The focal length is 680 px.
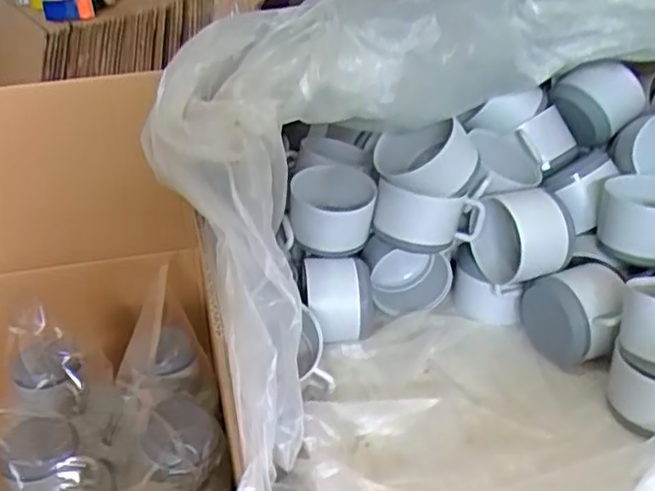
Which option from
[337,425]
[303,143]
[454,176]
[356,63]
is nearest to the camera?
[356,63]

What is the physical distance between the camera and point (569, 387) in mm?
664

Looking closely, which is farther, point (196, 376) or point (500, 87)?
point (196, 376)

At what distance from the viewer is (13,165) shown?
110.5cm

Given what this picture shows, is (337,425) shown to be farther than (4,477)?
No

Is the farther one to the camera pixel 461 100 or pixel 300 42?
pixel 461 100

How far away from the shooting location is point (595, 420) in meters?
0.620

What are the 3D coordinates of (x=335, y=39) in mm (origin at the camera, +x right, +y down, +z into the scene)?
(6, -165, 548)

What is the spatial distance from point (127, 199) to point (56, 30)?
1.477 metres

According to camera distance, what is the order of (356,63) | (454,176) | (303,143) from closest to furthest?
(356,63), (454,176), (303,143)

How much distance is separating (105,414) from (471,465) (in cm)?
50.0

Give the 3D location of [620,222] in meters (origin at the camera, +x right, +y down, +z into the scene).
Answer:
(0.285, -0.023, 0.696)

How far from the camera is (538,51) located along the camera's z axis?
2.172ft

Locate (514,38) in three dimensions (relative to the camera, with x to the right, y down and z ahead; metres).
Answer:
(0.170, -0.190, 0.642)

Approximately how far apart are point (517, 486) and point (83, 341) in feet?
2.497

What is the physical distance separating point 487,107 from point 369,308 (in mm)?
253

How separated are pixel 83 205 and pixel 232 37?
0.707 meters

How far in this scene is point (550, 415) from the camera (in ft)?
2.056

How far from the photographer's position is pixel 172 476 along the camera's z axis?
0.702 meters

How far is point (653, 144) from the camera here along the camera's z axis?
2.469 feet

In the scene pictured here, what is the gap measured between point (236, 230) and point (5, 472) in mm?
417

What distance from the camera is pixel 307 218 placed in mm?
713

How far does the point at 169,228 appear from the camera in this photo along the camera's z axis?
3.945 feet
